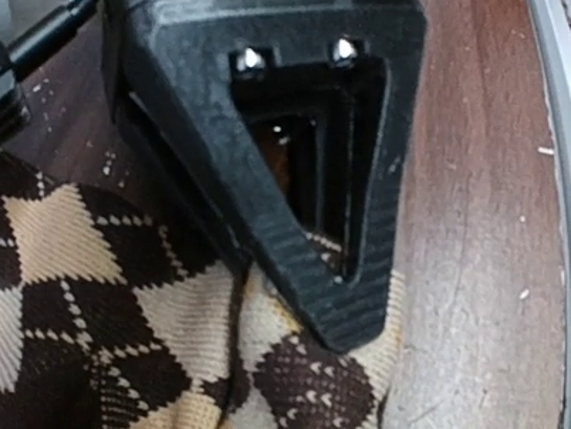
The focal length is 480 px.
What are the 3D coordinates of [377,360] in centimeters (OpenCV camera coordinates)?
(2.0, 3.2, 10.0)

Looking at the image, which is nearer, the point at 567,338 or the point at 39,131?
the point at 567,338

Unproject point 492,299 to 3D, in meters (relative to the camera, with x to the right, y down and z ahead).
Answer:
(0.061, 0.025, 0.130)

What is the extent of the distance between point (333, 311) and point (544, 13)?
0.631 feet

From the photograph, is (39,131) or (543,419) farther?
(39,131)

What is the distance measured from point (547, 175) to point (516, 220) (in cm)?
2.5

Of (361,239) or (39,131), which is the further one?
(39,131)

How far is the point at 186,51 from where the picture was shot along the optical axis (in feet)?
0.25

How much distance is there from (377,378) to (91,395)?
7.3 centimetres

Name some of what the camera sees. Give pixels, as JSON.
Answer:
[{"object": "argyle sock", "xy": [91, 317]}]

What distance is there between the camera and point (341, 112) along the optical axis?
0.10m

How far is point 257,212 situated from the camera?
88 millimetres

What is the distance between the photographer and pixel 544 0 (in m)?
0.20

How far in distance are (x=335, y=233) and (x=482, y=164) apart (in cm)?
7.5

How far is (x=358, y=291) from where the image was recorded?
3.87 inches

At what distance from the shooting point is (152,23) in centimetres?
7.5

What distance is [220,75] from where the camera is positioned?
0.265ft

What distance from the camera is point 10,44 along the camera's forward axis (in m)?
0.09
